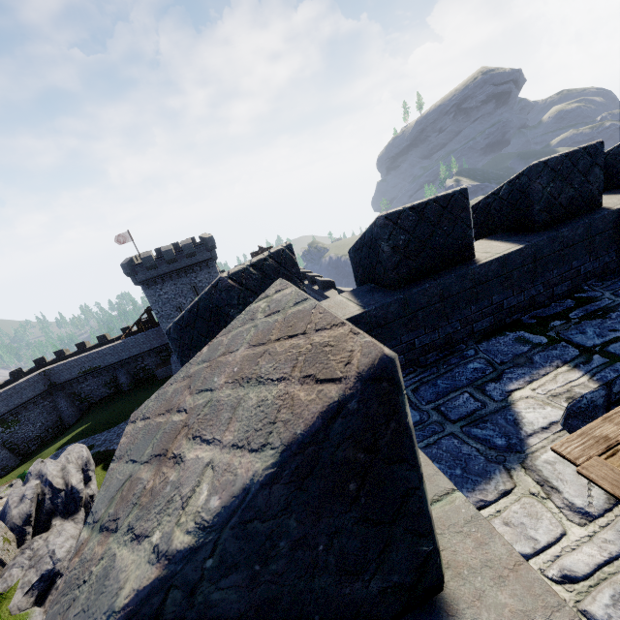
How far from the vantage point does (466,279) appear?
13.3 feet

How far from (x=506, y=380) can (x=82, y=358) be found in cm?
5274

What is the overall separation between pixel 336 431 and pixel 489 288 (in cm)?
421

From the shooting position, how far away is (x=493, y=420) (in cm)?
298

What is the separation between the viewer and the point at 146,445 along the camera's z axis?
4.61 ft

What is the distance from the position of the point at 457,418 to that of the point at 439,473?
185 centimetres

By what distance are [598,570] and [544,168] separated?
15.2ft

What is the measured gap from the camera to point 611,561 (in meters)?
1.83

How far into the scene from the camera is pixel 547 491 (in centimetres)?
227

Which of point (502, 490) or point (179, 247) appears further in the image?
point (179, 247)

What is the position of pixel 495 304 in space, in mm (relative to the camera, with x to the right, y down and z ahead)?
(2590, -74, 4328)

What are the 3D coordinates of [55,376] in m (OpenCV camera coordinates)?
(-35.15, 9.17, 42.84)

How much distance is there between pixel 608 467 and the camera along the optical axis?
2.27 metres

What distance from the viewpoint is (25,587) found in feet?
51.2

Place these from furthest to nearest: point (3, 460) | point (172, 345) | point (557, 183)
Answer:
point (3, 460) > point (557, 183) > point (172, 345)

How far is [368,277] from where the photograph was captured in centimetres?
464

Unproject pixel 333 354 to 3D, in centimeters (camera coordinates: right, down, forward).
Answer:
(7, 14, 95)

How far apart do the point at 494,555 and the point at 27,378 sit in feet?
182

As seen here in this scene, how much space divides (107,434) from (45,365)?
20861 mm

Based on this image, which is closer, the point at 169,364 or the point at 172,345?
the point at 172,345

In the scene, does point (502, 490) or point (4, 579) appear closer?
point (502, 490)

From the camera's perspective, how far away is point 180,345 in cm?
361

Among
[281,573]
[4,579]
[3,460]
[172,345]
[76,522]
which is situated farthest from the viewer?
[3,460]
